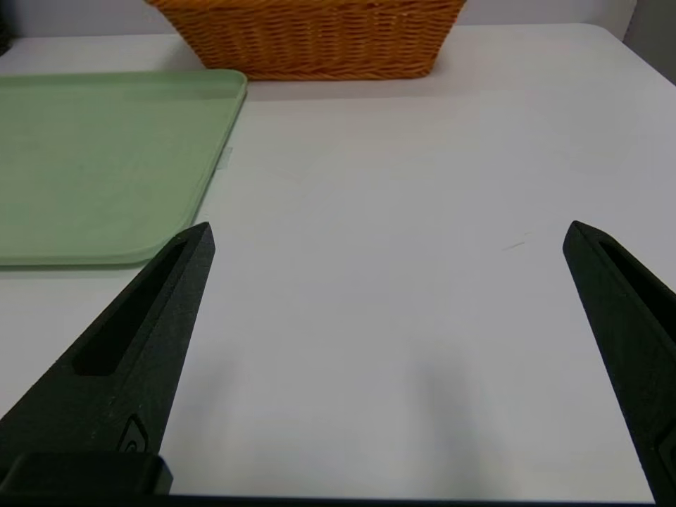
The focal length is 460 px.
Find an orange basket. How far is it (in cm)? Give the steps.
Position in the image: (277, 39)
Endpoints: (184, 40), (443, 40)
Size in pixels = 443 − 184 = 259 px
Physical size ≈ 23.5 cm
Depth = focal length × physical size / size in pixels = 460 × 23.5 / 259 = 41.7 cm
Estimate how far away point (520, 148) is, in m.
0.346
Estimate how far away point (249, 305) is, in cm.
24.1
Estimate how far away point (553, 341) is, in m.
0.220
